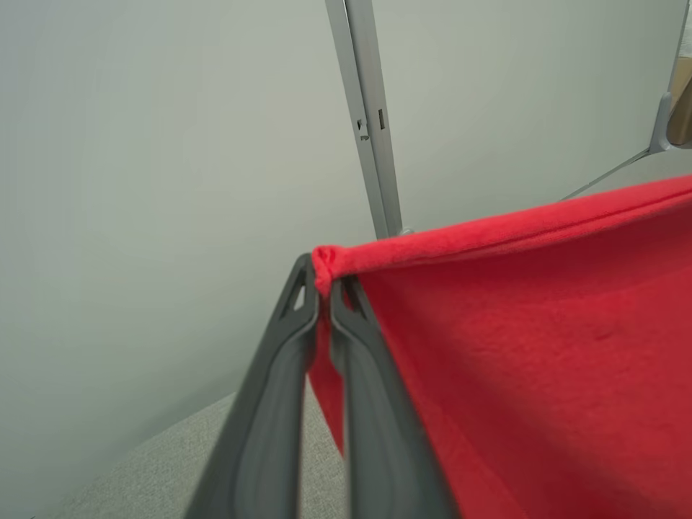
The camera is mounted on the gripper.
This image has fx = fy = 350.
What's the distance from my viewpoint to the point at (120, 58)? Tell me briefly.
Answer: The estimated depth of the point at (120, 58) from the camera is 0.269 m.
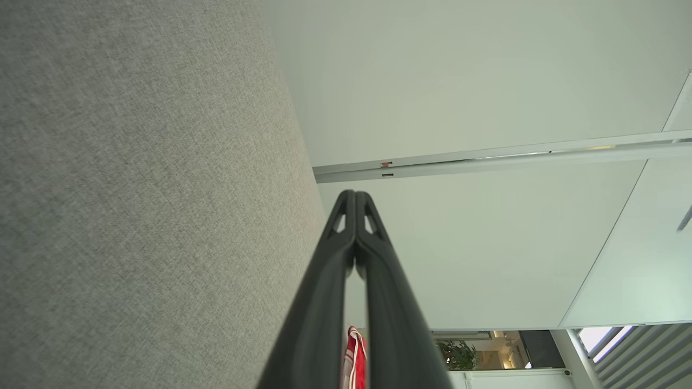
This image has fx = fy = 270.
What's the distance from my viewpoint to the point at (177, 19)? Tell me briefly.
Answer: The estimated depth of the point at (177, 19) from the camera is 0.172 m.
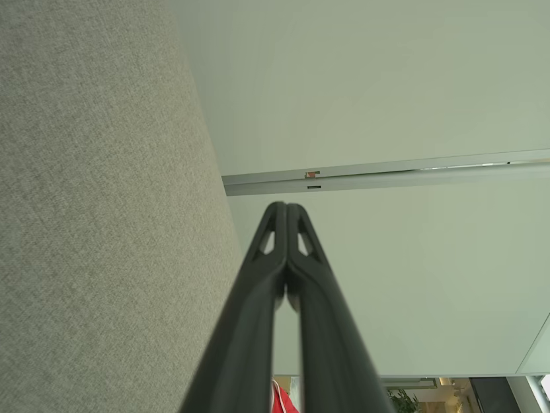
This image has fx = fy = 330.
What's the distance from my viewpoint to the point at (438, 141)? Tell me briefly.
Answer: The estimated depth of the point at (438, 141) from the camera is 0.675 m.
